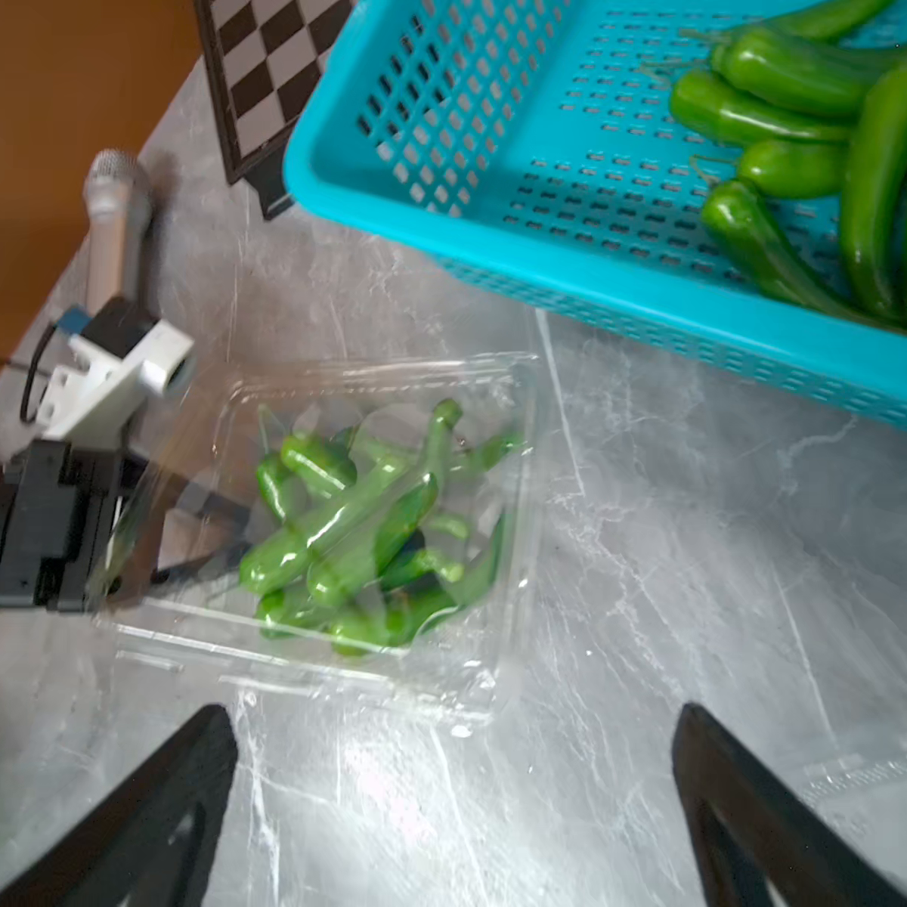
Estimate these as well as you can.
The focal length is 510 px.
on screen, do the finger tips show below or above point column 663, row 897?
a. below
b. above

b

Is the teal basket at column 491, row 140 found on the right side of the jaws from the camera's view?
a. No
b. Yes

b

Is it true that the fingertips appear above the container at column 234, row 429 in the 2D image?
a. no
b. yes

a

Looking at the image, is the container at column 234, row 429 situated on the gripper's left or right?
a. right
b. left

b

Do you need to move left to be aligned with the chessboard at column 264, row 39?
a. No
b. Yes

b

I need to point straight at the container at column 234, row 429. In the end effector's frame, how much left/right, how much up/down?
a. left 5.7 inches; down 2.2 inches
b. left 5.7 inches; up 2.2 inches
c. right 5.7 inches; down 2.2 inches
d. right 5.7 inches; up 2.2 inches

a

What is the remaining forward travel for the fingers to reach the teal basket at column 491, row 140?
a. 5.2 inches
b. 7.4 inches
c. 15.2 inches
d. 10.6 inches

d

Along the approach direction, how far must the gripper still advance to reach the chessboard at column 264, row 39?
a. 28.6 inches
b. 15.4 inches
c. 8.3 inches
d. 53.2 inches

b

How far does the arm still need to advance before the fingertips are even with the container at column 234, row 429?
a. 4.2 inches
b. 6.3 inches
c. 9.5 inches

c

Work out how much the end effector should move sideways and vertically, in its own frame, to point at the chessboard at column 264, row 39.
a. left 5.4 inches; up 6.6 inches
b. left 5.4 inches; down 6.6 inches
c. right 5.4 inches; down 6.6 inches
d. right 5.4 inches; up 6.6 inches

a

